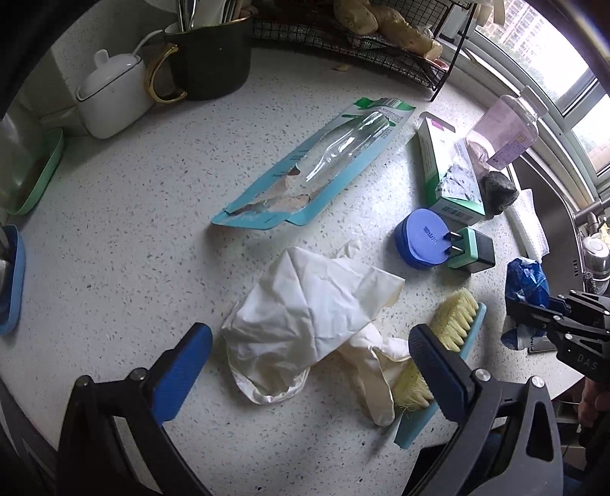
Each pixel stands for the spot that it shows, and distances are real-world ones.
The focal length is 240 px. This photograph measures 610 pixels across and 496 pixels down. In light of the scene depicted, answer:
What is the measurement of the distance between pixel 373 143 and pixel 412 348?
15.6 centimetres

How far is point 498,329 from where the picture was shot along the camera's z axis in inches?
6.92

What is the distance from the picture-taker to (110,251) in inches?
5.55

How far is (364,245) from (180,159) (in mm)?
177

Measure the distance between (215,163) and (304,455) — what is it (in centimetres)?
24.5

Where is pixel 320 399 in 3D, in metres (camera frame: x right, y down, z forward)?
(0.008, 0.100, 0.139)

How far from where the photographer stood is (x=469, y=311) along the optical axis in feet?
0.451

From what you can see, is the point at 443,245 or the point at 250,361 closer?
the point at 250,361

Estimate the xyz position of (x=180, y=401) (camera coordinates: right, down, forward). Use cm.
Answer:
(-5.2, 5.9, 7.0)

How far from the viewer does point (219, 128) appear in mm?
190

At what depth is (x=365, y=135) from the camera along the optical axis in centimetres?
17.8

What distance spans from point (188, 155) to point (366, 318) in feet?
0.641

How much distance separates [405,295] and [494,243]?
151 mm

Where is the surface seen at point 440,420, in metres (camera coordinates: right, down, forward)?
(0.116, 0.146, 0.142)

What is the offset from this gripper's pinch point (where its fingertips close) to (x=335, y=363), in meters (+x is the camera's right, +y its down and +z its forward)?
(0.019, 0.040, 0.017)

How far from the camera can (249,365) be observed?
0.366 feet

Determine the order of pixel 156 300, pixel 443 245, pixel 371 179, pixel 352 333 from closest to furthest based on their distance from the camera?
pixel 352 333 < pixel 156 300 < pixel 443 245 < pixel 371 179

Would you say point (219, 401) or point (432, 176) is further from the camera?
point (432, 176)

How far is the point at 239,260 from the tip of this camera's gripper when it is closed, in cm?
6.4

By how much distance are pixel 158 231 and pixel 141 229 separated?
18 millimetres

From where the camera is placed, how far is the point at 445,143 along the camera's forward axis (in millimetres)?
198

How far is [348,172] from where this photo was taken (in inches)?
6.03

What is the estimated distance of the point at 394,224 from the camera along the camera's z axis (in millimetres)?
187

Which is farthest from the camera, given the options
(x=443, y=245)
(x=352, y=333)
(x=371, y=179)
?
(x=371, y=179)

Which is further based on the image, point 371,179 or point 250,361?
point 371,179

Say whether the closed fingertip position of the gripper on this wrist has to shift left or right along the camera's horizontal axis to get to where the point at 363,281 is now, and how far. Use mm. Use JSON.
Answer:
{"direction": "right", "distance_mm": 29}

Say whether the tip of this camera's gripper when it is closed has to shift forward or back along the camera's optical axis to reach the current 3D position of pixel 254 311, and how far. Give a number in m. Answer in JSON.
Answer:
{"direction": "back", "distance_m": 0.022}
